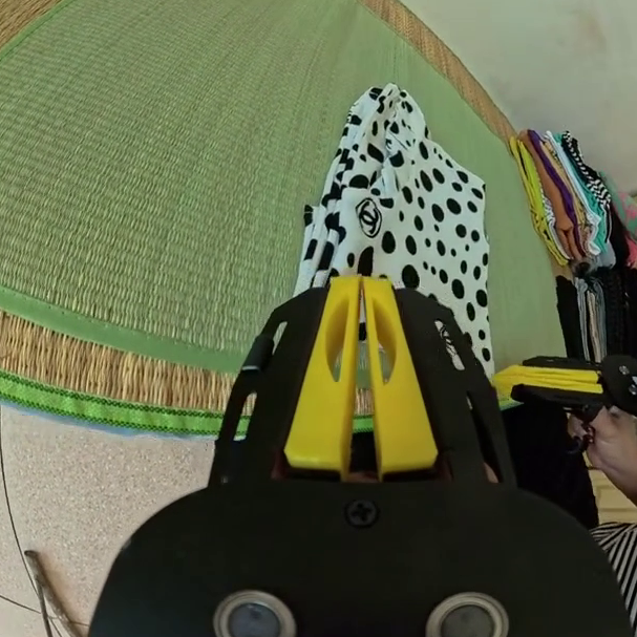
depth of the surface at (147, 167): 18 centimetres
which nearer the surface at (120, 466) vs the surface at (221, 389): the surface at (221, 389)
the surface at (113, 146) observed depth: 17 centimetres
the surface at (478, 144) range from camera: 54 centimetres
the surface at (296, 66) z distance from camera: 28 centimetres
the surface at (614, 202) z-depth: 71 centimetres
